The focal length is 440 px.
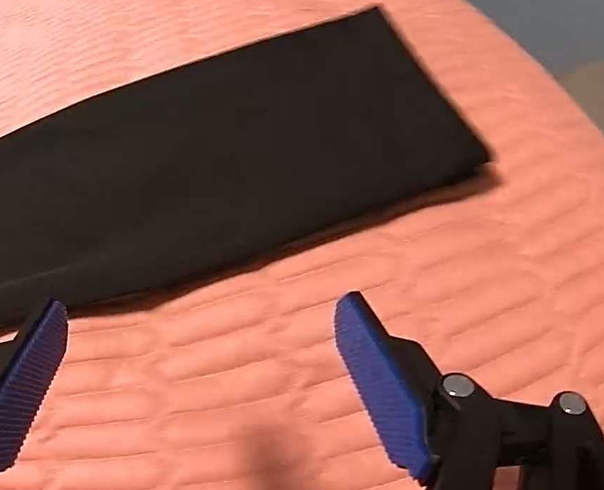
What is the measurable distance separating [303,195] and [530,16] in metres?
0.830

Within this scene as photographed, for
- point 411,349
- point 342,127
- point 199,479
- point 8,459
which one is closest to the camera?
point 8,459

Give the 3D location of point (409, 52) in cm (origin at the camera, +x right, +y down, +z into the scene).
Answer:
(7.6, -12.4, 26.6)

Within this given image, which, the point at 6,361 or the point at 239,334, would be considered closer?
the point at 6,361

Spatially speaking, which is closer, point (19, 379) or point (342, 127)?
point (19, 379)

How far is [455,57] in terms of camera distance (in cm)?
26.3

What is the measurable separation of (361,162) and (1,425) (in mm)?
206

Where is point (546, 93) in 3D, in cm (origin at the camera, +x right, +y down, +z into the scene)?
(16.9, -9.2, 24.8)

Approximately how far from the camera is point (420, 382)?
0.086 metres

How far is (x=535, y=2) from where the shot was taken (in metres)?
0.698

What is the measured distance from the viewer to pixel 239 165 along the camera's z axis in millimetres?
246

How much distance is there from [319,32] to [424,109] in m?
0.100

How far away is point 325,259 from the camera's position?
0.220 m

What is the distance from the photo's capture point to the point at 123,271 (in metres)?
0.225

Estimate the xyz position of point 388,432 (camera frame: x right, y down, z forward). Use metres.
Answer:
(0.020, 0.041, 0.088)

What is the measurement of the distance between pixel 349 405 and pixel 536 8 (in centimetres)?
88.3

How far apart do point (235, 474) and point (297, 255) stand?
0.112 m

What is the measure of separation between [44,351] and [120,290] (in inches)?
5.37

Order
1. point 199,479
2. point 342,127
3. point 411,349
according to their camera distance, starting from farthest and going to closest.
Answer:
point 342,127
point 199,479
point 411,349

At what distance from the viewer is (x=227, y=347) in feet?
0.676

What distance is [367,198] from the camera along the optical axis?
224 millimetres

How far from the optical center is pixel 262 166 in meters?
0.242
